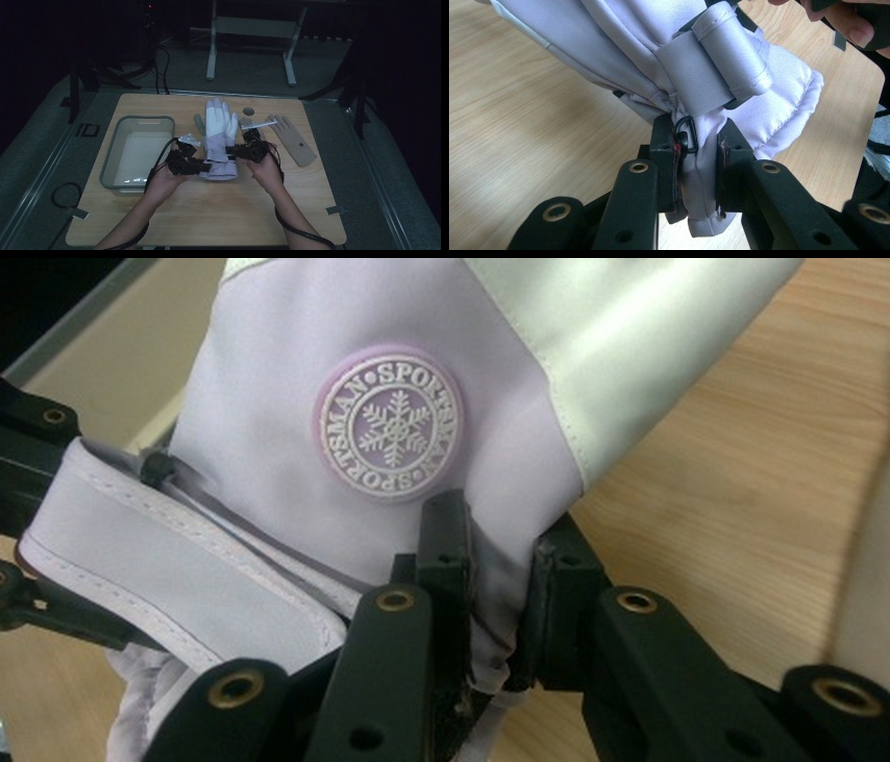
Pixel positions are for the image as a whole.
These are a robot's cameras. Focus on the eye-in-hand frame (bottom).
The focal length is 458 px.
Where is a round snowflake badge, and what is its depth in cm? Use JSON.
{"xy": [391, 423], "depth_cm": 8.6}
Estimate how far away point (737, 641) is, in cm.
18.1
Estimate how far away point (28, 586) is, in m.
0.11
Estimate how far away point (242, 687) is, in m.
0.06
